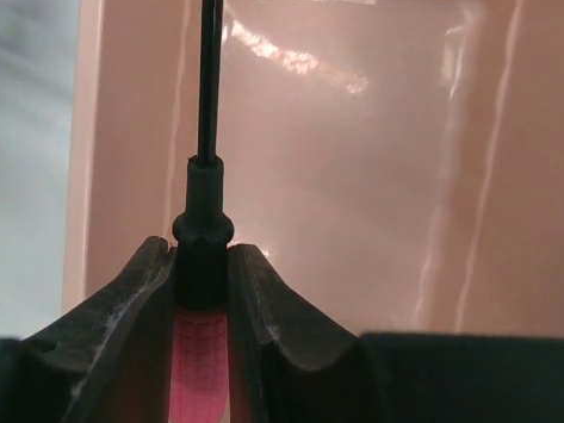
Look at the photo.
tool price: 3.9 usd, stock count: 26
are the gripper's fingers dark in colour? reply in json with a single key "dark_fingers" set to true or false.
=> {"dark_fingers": true}
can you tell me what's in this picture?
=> a dark gripper is holding a tool with a black shaft and collar and a reddish-pink grip, over a shiny pinkish-tan tray or box.
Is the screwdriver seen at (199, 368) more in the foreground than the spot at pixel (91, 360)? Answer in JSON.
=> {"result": false}
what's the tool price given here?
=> 3.9 usd
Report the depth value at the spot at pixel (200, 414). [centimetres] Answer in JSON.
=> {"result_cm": 14.8}
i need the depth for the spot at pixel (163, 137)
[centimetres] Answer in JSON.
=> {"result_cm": 29.6}
